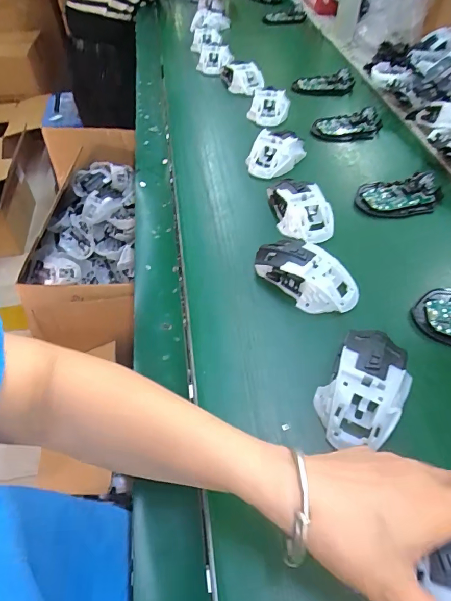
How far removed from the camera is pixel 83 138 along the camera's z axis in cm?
101.5

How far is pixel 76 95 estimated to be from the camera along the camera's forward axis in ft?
4.176

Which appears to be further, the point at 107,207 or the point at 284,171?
the point at 107,207

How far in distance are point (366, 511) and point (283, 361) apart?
18.0 cm

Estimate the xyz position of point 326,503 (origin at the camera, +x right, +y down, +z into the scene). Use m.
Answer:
(0.054, 0.108, 0.208)

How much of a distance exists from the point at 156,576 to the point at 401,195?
19.50 inches

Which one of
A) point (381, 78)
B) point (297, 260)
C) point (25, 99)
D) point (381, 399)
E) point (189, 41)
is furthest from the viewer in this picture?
point (25, 99)

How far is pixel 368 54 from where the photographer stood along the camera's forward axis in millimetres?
839

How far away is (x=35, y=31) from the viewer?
1667 millimetres

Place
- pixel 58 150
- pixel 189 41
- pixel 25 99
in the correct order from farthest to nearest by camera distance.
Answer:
pixel 25 99
pixel 58 150
pixel 189 41

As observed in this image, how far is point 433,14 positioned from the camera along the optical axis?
30.48 inches

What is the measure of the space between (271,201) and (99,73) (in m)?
0.907

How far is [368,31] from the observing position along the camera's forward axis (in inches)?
32.01

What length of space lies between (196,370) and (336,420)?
0.135 metres

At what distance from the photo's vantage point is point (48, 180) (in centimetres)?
174.1

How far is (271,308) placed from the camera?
1.368ft

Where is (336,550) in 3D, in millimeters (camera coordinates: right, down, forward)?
(57, 129, 201)

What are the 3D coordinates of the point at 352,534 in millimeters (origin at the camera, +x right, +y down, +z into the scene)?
(65, 120, 201)

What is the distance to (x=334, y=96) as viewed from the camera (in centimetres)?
72.2

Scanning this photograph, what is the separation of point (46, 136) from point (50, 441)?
0.989 meters

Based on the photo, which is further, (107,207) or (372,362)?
(107,207)

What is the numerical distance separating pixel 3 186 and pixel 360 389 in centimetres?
149.9

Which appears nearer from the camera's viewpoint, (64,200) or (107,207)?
(107,207)
